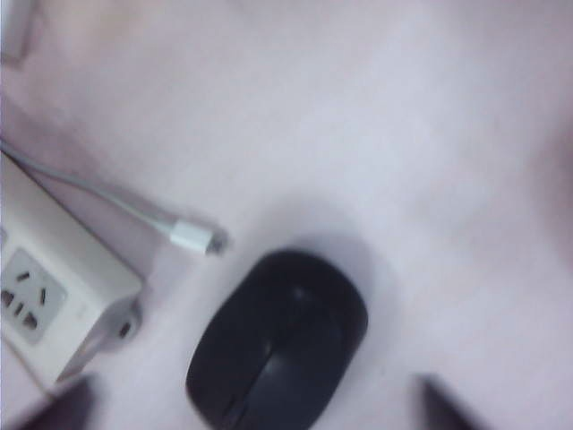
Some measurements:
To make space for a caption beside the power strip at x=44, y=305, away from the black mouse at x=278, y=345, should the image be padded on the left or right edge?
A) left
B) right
A) left

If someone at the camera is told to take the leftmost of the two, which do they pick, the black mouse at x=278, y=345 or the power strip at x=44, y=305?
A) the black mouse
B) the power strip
B) the power strip

